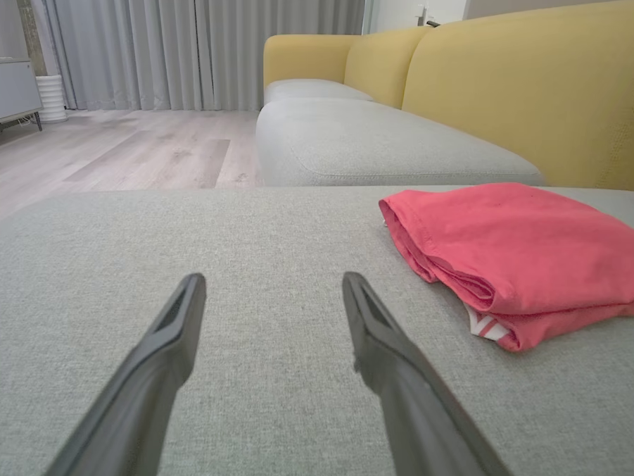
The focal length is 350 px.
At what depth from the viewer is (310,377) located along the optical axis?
7.56 inches

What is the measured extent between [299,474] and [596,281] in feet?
0.786

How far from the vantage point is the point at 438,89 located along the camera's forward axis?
1.352 m

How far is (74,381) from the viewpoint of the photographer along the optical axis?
0.172 meters

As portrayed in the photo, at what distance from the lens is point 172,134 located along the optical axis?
239.3 cm

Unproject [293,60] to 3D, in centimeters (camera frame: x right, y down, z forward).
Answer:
(-18.8, -135.4, 267.7)

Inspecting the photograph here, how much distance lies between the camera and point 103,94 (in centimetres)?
322.8

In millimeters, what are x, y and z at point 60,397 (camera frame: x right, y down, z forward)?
(-138, 86, 163)

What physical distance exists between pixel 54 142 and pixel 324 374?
2667 mm

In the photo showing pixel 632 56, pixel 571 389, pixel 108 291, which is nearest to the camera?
pixel 571 389

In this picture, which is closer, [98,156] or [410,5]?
[98,156]

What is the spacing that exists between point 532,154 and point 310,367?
905 millimetres

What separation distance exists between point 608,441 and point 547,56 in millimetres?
929

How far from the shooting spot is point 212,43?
3.227 meters

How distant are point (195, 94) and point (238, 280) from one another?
12.007 ft

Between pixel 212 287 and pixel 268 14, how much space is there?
3.655 m

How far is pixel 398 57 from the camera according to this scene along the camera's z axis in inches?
66.78

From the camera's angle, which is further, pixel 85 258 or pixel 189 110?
pixel 189 110

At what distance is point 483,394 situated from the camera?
19.6cm

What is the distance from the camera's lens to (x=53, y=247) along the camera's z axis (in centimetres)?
29.0

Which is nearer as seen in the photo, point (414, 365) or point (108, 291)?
point (414, 365)

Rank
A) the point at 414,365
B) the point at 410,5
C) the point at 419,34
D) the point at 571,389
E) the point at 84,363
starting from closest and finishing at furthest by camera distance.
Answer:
the point at 414,365 → the point at 84,363 → the point at 571,389 → the point at 419,34 → the point at 410,5

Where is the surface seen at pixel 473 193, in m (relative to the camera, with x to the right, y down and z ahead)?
(0.136, -0.038, 0.323)
